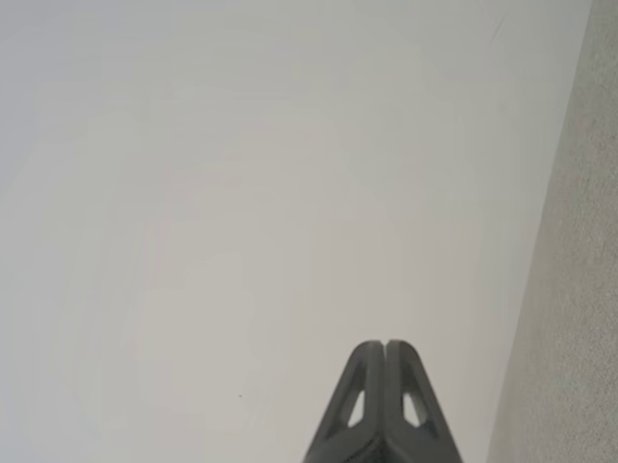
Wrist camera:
Q: Is point column 417, row 258 farther from the camera than point column 564, row 413, or is it the other way around?
A: Point column 417, row 258
Q: Distance of point column 226, row 33 from the lens, in cm?
A: About 51.4 cm
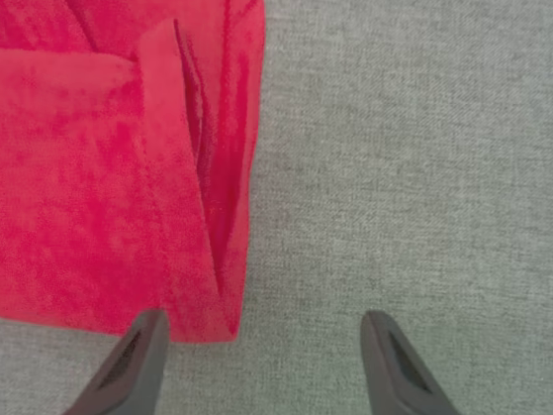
Q: Is point column 19, row 122 farther from the camera than point column 519, row 124, or is it the other way around?
A: Point column 519, row 124
Q: Distance of point column 515, row 366 from the lens, in cm?
A: About 14.7 cm
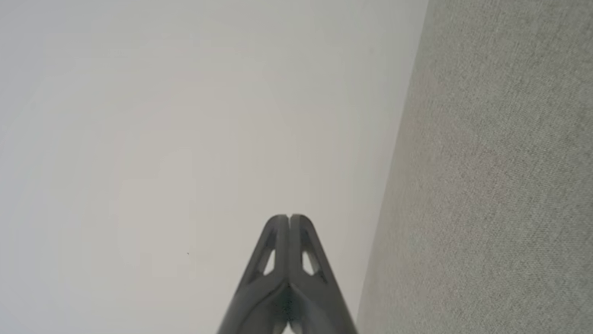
Q: Is point column 452, row 270 farther from the camera than point column 383, row 7, or is it the other way around?
A: Point column 383, row 7
Q: Distance of point column 110, row 123 from the lens, in cm?
A: About 53.5 cm
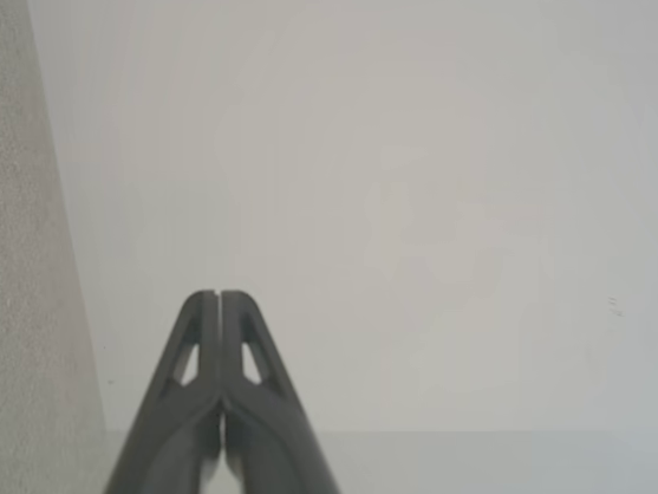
Q: Is point column 604, row 374 farther from the camera than point column 151, row 173, or is it the other way around?
A: Point column 604, row 374
Q: Distance of point column 597, row 488 from the lens, in cm?
A: About 92.5 cm
